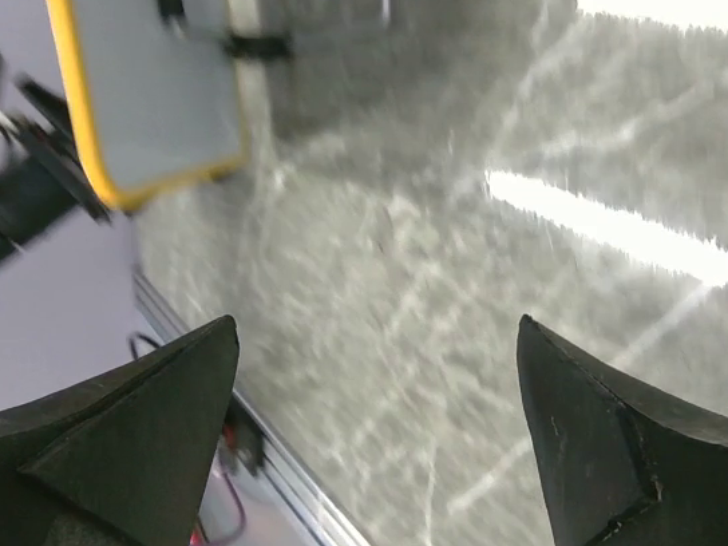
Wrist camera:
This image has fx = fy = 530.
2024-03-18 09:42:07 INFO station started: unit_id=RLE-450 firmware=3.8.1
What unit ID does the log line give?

The unit ID in the log line is RLE-450.

Please tell me the depth of the surface at (301, 155) as seen from the camera.

369 millimetres

Of the two, the surface at (316, 90) and the spot at (291, 485), which one is farther back?

The spot at (291, 485)

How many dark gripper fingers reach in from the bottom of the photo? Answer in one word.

Two

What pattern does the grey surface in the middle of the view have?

Marble-like pale veins

What is the distance between the spot at (291, 485) and the whiteboard at (157, 68), measured point to point?

431 millimetres

How far is the whiteboard at (157, 68) from where the picture was taken?

225 millimetres

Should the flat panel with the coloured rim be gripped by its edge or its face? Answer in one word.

Edge

